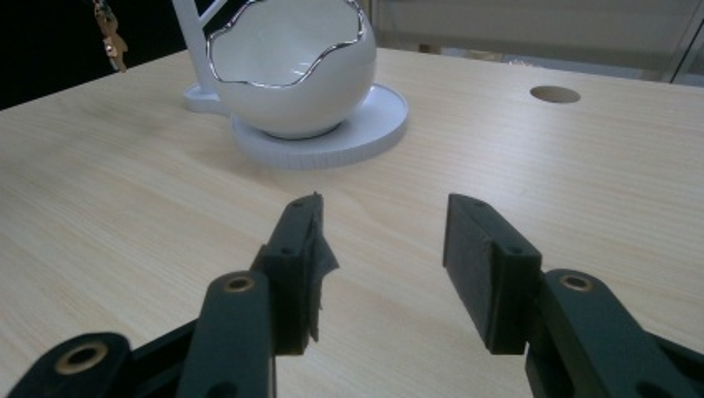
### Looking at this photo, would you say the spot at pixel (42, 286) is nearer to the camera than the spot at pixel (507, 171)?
Yes.

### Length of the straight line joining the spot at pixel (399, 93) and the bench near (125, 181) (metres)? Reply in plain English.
The distance from the spot at pixel (399, 93) to the bench near (125, 181) is 0.265 metres.

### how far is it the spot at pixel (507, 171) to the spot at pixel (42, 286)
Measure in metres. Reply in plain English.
The straight-line distance between the spot at pixel (507, 171) and the spot at pixel (42, 286) is 0.317 metres.

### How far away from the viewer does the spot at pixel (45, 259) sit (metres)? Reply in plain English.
The estimated depth of the spot at pixel (45, 259) from the camera is 0.225 metres.

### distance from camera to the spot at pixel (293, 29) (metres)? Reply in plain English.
The image puts the spot at pixel (293, 29) at a depth of 0.325 metres.

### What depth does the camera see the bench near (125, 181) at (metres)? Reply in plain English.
The image puts the bench near (125, 181) at a depth of 0.291 metres.

